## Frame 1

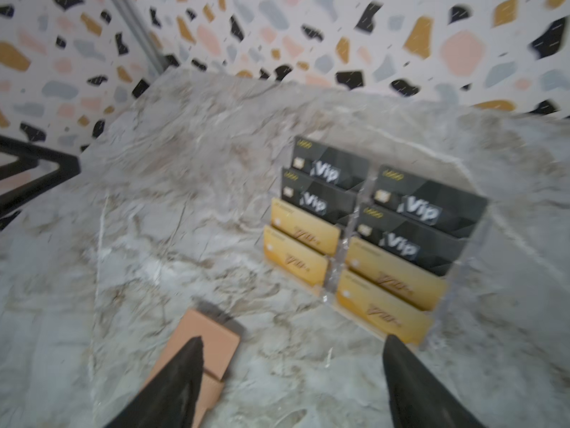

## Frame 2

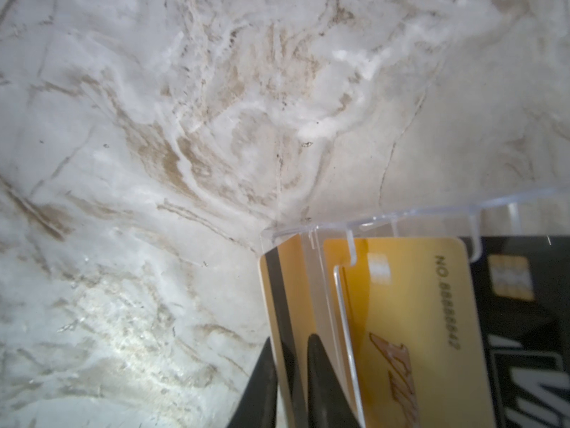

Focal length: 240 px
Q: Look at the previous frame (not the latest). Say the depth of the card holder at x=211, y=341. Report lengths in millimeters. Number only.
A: 266
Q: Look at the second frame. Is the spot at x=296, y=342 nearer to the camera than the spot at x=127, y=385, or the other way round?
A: spot at x=296, y=342
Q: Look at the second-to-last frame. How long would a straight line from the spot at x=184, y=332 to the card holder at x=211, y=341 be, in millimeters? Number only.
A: 38
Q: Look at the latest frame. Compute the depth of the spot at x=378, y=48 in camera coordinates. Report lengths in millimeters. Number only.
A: 133
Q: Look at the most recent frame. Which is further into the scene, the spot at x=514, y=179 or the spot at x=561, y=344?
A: spot at x=514, y=179
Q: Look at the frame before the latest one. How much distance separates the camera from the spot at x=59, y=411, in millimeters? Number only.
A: 283
